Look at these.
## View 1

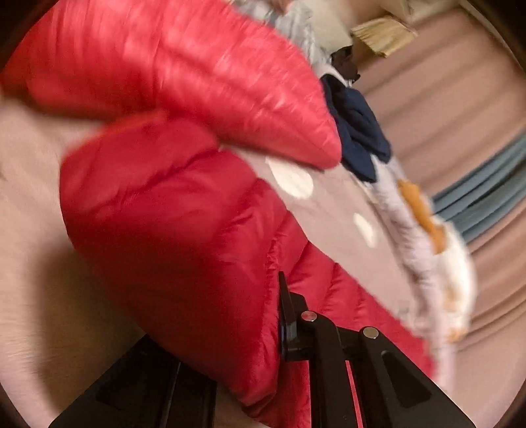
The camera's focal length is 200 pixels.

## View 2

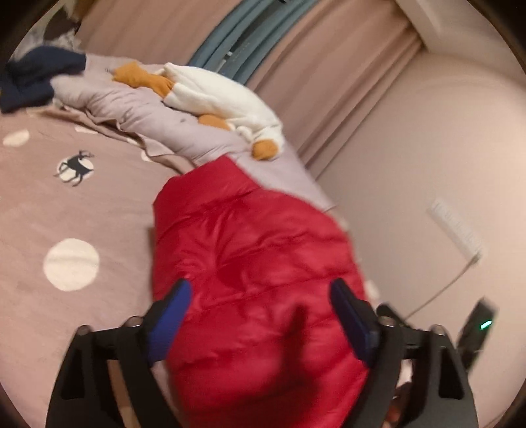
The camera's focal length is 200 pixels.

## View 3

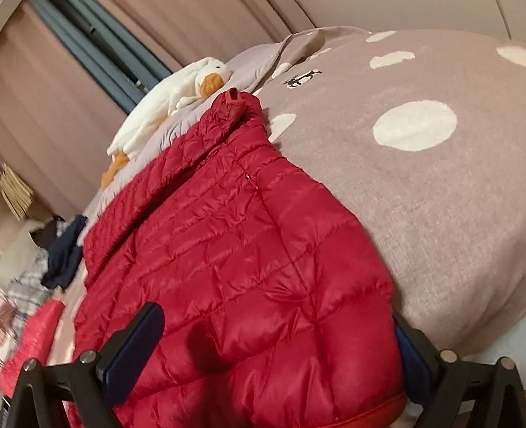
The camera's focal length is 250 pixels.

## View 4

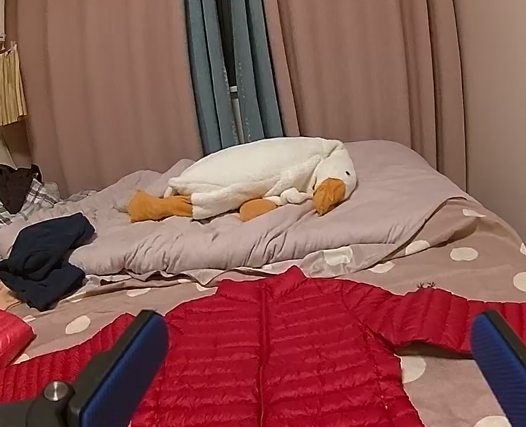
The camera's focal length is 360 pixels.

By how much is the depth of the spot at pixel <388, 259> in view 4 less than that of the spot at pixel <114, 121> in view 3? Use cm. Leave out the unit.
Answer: 51.1
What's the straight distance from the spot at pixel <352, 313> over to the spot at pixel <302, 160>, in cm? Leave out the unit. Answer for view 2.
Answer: 144.5
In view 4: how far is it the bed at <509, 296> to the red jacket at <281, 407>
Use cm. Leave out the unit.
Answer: 45.7
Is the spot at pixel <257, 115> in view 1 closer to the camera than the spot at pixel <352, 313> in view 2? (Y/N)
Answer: N.
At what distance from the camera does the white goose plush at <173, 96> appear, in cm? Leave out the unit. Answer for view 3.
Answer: 77.5
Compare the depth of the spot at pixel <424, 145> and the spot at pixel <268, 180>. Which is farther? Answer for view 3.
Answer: spot at pixel <268, 180>
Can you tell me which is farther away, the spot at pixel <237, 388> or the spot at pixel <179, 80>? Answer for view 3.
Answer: spot at pixel <179, 80>
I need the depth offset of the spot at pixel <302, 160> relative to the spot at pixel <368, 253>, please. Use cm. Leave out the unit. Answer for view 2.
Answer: 38.4
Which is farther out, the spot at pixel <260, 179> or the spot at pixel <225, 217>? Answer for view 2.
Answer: spot at pixel <260, 179>
